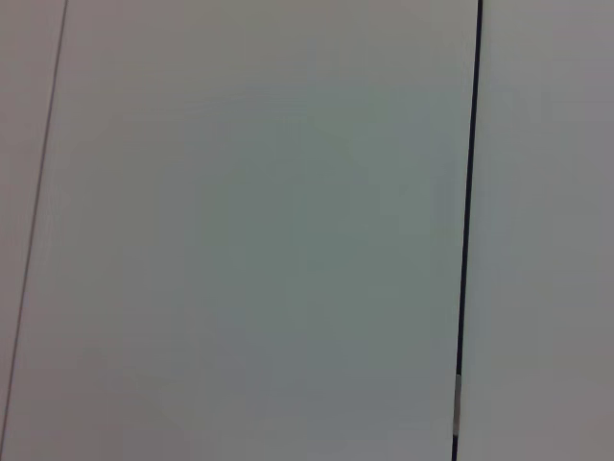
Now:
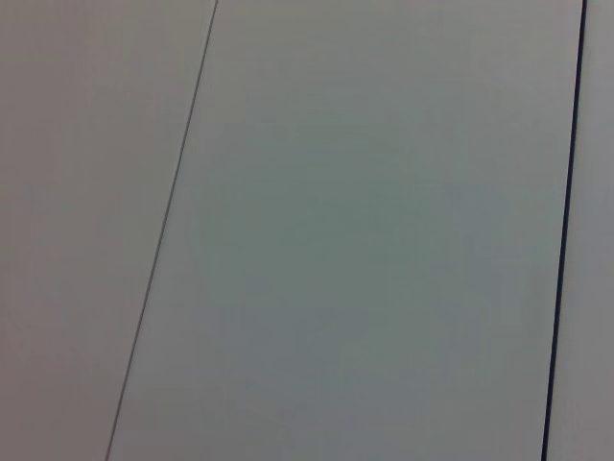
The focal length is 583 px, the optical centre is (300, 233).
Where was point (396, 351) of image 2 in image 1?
[305, 278]
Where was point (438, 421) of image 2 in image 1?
[352, 344]
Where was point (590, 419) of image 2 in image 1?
[503, 327]
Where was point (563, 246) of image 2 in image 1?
[471, 151]
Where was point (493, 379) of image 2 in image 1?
[405, 296]
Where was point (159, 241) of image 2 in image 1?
[39, 180]
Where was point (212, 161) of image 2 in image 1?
[91, 85]
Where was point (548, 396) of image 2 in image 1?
[460, 308]
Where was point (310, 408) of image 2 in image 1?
[219, 345]
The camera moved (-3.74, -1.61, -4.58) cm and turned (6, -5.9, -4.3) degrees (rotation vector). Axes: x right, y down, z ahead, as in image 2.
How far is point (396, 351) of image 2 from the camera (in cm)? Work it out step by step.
Match in image 1: (305, 278)
Lens distortion: small
With the camera's turn undone = (305, 278) rotated by (-6, 5.9, 4.3) degrees = (360, 343)
Parallax in x = 360 - 396 = -36 px
Pixels from centre = 360 - 300 = 60 px
Depth = (focal length · move right - pixels from centre · move ahead) / parallax = (583 · (-3.74) - 60 · (-4.58)) / (-36) = (-2180.42 - (-274.8)) / (-36) = -1905.62 / (-36) = 52.9 cm
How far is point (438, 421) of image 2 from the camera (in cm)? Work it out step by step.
Match in image 1: (352, 344)
Lens distortion: small
With the camera's turn undone = (352, 344) rotated by (-6, 5.9, 4.3) degrees = (404, 417)
Parallax in x = 404 - 438 = -34 px
Pixels from centre = 404 - 300 = 104 px
Depth = (focal length · move right - pixels from centre · move ahead) / parallax = (583 · (-3.74) - 104 · (-4.58)) / (-34) = (-2180.42 - (-476.32)) / (-34) = -1704.1 / (-34) = 50.1 cm
